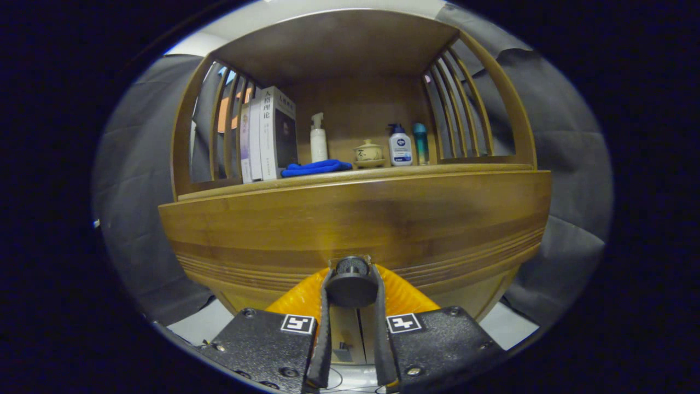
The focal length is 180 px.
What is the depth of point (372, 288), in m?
0.103
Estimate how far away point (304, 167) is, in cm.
36.9
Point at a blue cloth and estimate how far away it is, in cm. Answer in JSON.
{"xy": [326, 166], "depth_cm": 35.9}
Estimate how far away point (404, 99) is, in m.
0.446
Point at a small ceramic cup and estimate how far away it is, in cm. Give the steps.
Position in the image: (368, 152)
Opposite edges: (354, 151), (381, 148)
Size in pixels = √((381 − 354)² + (151 − 148)²) = 27 px
Actual size ≈ 6.8 cm
Distance = focal length × actual size ÷ size in pixels = 180 × 6.8 ÷ 27 = 45.3 cm
